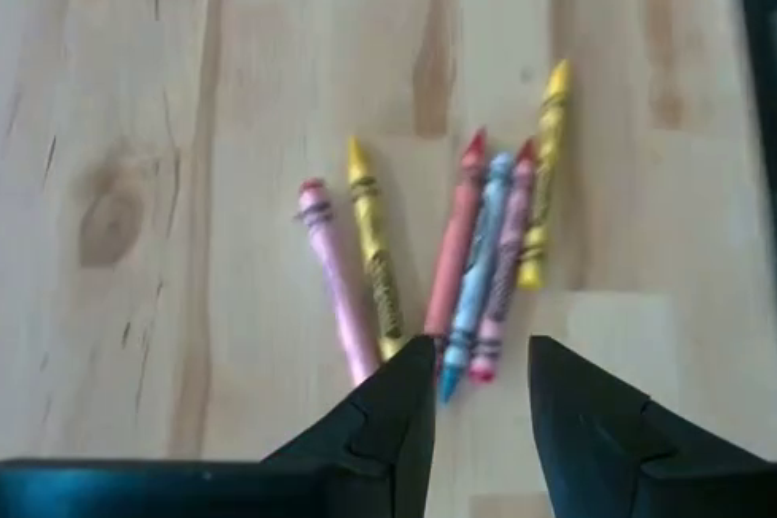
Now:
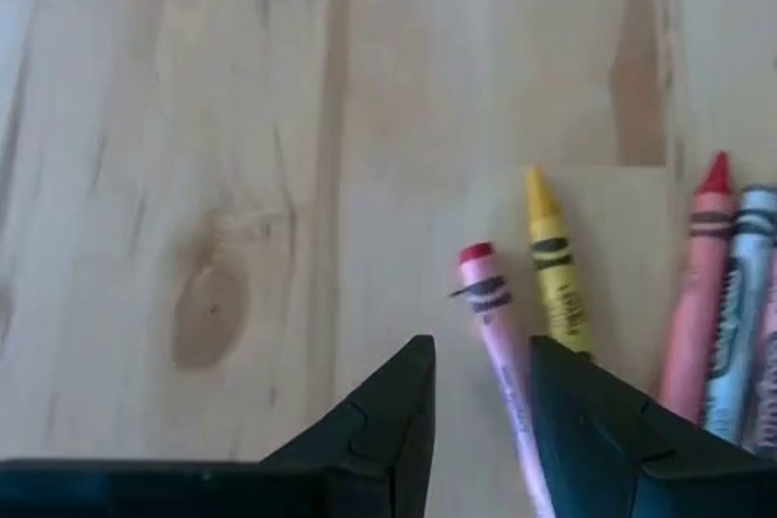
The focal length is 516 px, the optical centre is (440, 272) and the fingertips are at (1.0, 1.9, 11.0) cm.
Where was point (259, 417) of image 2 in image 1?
[149, 303]
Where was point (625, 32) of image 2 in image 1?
[424, 43]
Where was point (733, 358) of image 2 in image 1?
[477, 258]
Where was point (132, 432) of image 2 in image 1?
[45, 315]
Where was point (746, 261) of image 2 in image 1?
[490, 198]
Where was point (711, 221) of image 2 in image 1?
[471, 174]
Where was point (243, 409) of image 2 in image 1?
[136, 297]
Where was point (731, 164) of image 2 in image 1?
[487, 138]
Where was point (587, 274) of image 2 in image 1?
[386, 202]
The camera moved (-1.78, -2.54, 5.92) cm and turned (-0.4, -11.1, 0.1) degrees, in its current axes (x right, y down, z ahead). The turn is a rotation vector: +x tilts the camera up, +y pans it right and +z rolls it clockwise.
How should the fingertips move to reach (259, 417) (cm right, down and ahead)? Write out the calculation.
Same point in image 1: (149, 303)
Lens distortion: small
Corrected for the turn = (149, 303) rotated by (0.4, 11.1, -0.1) degrees = (269, 297)
Parallax in y = 297 - 417 = -120 px
Pixels from centre = 297 - 272 = 25 px
Depth = (focal length * move down - pixels from centre * move ahead) / parallax = (516 * (-2.54) - 25 * 5.92) / (-120) = (-1310.64 - 148) / (-120) = -1458.64 / (-120) = 12.2 cm
Right of the camera = (x - centre x) * depth / focal length = (259 - 440) * 12.2 / 516 = -4.3 cm
Down from the camera = (y - centre y) * depth / focal length = (417 - 272) * 12.2 / 516 = 3.4 cm
Offset = (right, down, depth) - fingertips = (-4.3, 3.4, 12.2) - (1.0, 1.9, 11.0) = (-5.3, 1.5, 1.2) cm
Between the fingers? no
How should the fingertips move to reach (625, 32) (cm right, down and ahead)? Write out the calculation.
Same point in image 1: (424, 43)
Lens distortion: small
Corrected for the turn = (424, 43) rotated by (0.4, 11.1, -0.1) degrees = (524, 36)
Parallax in x = 524 - 625 = -101 px
Pixels from centre = 524 - 440 = 84 px
Depth = (focal length * move right - pixels from centre * move ahead) / parallax = (516 * (-1.78) - 84 * 5.92) / (-101) = (-918.48 - 497.28) / (-101) = -1415.76 / (-101) = 14.0 cm
Right of the camera = (x - centre x) * depth / focal length = (625 - 440) * 14.0 / 516 = 5.0 cm
Down from the camera = (y - centre y) * depth / focal length = (32 - 272) * 14.0 / 516 = -6.5 cm
Offset = (right, down, depth) - fingertips = (5.0, -6.5, 14.0) - (1.0, 1.9, 11.0) = (4.0, -8.4, 3.0) cm
Between the fingers? no
